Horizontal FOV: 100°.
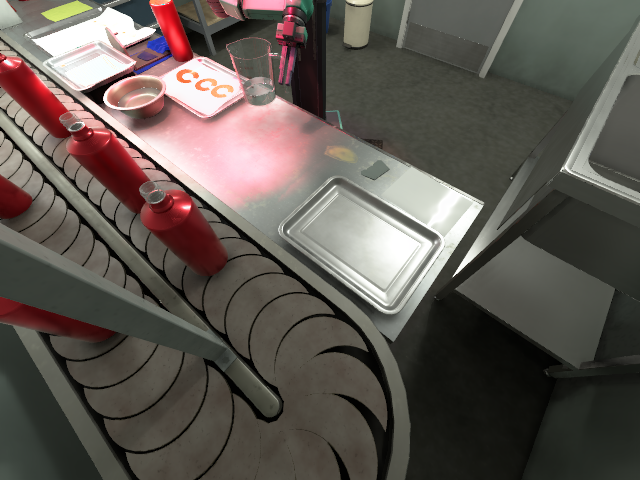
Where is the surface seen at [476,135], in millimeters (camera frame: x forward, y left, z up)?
(1984, -1162, 776)

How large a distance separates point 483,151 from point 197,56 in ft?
6.082

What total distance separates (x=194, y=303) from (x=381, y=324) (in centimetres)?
39.2

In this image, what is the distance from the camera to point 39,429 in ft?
2.203

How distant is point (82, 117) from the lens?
858 millimetres

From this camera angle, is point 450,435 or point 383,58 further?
point 383,58

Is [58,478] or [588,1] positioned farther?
[588,1]

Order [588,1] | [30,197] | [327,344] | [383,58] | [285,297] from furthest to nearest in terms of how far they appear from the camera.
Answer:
[383,58] > [588,1] > [30,197] > [285,297] > [327,344]

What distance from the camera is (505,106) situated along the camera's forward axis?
215.1 cm

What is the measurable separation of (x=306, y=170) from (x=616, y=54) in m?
1.216

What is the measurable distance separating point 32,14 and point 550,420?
10.090ft

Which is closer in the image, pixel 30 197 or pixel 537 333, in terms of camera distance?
pixel 30 197

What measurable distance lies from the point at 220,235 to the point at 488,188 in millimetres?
1753

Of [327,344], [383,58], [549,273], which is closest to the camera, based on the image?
[327,344]

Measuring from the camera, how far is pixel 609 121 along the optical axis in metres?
0.893

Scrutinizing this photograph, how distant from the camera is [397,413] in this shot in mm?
451

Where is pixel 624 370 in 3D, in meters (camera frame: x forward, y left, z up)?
(0.879, -1.002, -0.429)

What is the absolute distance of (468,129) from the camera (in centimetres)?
201.9

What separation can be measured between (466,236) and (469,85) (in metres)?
1.573

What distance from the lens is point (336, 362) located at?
0.486 m

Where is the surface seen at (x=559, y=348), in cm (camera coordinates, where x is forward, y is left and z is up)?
(105.9, -94.9, -43.0)

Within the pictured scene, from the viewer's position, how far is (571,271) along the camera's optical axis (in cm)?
122.1

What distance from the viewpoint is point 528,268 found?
4.041 feet
